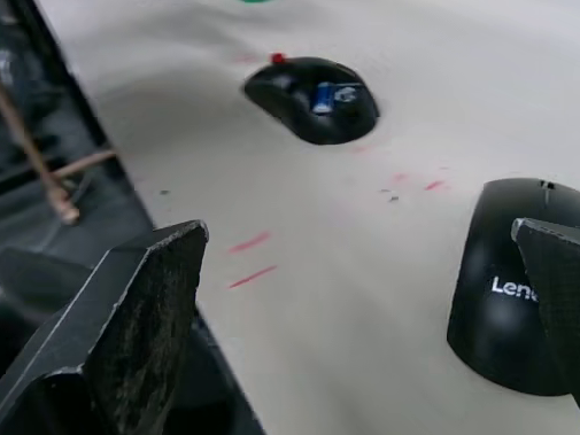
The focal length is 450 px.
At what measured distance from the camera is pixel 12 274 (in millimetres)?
377

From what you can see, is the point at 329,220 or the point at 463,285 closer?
the point at 463,285

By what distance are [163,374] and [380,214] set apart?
6.40 inches

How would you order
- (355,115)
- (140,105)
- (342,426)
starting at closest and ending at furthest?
1. (342,426)
2. (355,115)
3. (140,105)

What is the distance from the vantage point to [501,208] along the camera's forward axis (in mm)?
185

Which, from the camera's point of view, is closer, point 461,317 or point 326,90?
point 461,317

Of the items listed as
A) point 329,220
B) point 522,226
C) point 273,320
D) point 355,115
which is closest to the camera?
point 522,226

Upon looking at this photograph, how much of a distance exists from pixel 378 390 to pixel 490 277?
5.7 centimetres

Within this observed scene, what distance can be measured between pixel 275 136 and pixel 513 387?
200mm

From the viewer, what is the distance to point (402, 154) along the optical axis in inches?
10.16

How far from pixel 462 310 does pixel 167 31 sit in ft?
1.400

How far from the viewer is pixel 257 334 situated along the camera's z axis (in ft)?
0.594

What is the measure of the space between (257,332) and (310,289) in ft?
0.094

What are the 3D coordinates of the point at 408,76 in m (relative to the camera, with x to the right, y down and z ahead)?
(0.089, -0.107, 0.331)

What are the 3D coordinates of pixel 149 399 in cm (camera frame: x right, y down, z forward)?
(-2.2, 2.8, 7.2)

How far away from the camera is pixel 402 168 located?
0.816ft

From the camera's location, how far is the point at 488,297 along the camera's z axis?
0.511ft

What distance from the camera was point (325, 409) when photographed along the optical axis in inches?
6.08

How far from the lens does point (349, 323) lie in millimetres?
178

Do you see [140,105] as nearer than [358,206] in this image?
No

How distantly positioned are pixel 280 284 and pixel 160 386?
125 millimetres

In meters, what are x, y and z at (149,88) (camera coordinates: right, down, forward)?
(-0.113, -0.104, 0.367)

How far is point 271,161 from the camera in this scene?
0.271 meters
